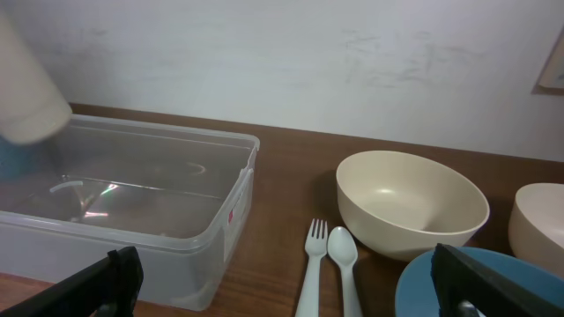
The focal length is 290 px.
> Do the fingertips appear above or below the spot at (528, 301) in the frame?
The fingertips appear above the spot at (528, 301) in the frame.
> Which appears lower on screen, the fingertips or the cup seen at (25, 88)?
The fingertips are lower in the image.
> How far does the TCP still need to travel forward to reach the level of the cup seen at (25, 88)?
Estimated 205 millimeters.
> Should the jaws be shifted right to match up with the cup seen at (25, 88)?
nope
